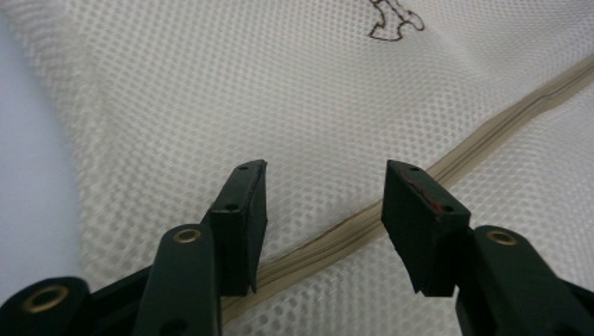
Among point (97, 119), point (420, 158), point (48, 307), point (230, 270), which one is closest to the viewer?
point (48, 307)

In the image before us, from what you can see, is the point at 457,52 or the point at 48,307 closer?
the point at 48,307

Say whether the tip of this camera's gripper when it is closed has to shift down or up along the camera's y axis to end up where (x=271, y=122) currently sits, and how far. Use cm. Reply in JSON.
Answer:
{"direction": "up", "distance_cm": 3.0}

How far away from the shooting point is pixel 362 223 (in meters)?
0.118

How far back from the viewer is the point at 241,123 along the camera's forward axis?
0.143 metres

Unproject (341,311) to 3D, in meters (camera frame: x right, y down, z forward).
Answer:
(0.014, 0.046, 0.097)

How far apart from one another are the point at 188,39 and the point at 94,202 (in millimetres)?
99

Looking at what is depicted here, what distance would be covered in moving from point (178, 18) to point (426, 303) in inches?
6.71

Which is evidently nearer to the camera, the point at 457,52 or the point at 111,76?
the point at 111,76

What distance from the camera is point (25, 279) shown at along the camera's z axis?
0.318 ft

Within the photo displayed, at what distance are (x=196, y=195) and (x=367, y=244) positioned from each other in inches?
2.60

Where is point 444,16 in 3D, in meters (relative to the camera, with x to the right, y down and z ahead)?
(0.108, -0.111, 0.220)

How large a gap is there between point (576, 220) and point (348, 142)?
0.117 m

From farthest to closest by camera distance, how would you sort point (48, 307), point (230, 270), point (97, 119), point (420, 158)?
point (420, 158) > point (97, 119) > point (230, 270) > point (48, 307)

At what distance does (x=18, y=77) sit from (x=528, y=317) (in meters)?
0.178

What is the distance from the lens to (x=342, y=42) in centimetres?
18.3

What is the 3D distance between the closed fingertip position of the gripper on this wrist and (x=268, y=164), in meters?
0.030

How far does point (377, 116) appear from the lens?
0.539ft

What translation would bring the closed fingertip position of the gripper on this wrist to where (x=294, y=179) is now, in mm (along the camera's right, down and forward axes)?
(-10, -3, 14)

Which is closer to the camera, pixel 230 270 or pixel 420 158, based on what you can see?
pixel 230 270

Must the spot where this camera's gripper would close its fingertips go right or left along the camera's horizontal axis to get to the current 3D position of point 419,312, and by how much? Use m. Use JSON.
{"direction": "right", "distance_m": 0.030}

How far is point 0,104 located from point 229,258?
0.425 feet

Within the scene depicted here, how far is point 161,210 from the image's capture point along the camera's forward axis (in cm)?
10.3

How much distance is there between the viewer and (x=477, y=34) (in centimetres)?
21.7

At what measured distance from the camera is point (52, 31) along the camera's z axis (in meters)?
0.122

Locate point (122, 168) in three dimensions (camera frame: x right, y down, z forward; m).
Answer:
(-0.061, 0.000, 0.105)

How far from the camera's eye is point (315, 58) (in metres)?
0.176
